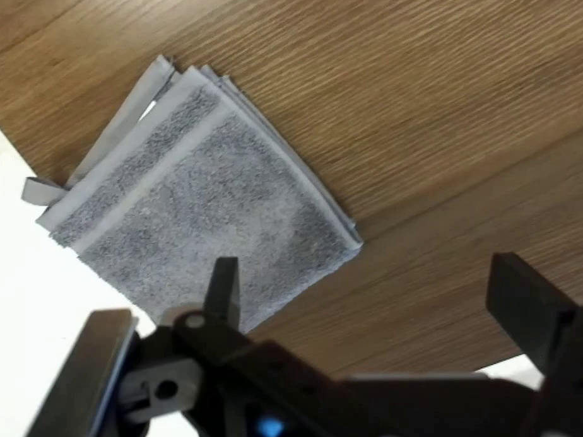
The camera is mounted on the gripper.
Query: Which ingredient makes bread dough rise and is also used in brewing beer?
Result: Yeast
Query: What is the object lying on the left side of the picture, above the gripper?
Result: A folded grey towel
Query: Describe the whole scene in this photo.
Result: A folded grey cloth lies on a brown wood-grain surface, near its edge. Parts of a dark gripper reach in from the bottom and right of the view, and a bright white area shows at the lower left.
Query: Is it the case that the table at pixel (515, 151) lies farther from the camera than pixel (452, 323)?
Result: no
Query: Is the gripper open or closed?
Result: The gripper is open, with its fingers spread wide apart.
